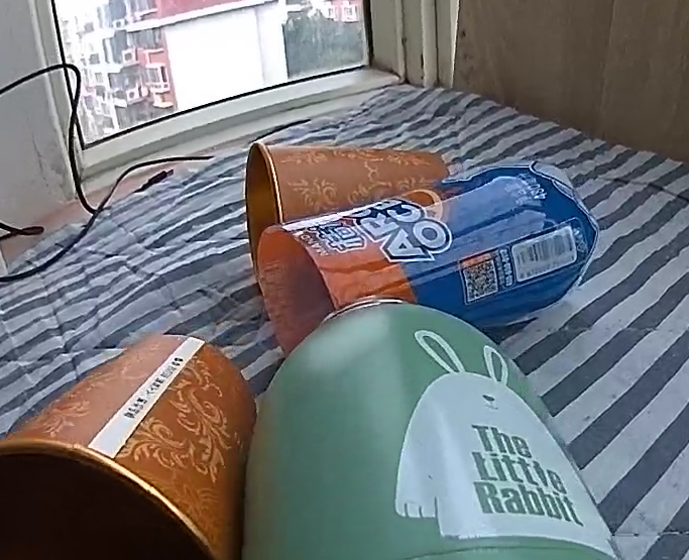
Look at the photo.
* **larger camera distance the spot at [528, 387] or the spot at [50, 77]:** spot at [50, 77]
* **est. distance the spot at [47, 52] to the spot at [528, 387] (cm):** 49.8
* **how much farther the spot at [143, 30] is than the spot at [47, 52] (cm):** 11.2
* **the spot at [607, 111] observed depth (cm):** 47.2
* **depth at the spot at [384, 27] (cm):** 70.6
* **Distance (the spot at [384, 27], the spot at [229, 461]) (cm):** 67.0
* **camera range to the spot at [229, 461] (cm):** 13.6
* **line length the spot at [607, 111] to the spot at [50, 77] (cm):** 45.5
